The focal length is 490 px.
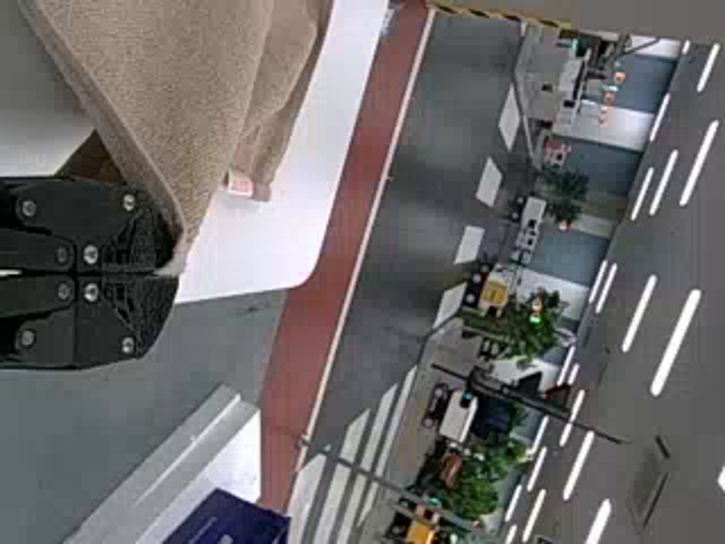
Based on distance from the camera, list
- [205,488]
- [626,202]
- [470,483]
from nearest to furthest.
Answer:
[205,488] < [470,483] < [626,202]

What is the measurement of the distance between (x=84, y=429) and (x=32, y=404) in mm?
236

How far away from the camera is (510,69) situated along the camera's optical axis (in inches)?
234.95

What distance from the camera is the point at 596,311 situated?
449.85 inches

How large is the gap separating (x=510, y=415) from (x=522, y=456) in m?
1.223

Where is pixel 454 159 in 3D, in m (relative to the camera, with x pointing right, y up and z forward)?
(0.877, 1.078, 4.760)

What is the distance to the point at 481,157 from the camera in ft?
19.824

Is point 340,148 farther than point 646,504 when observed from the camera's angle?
No

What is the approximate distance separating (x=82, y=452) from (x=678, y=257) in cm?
751.7

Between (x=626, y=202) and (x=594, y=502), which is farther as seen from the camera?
(x=626, y=202)

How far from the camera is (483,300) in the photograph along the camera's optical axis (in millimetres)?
8651

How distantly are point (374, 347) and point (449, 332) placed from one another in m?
3.908

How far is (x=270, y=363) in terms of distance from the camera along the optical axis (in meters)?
2.592

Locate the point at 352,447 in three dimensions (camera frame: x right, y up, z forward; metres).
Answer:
(-0.101, -1.681, 4.706)

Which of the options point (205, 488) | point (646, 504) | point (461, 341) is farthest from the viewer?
point (461, 341)

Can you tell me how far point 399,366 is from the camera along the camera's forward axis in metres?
5.479

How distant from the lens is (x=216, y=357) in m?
2.008

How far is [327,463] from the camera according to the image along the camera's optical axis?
4.149 metres

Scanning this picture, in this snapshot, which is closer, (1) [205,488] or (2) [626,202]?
(1) [205,488]

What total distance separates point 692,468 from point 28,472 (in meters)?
4.741

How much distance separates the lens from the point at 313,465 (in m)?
3.884

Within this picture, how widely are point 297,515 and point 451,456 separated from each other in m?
7.005

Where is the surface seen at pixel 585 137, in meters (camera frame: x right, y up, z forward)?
(5.653, 3.425, 12.648)
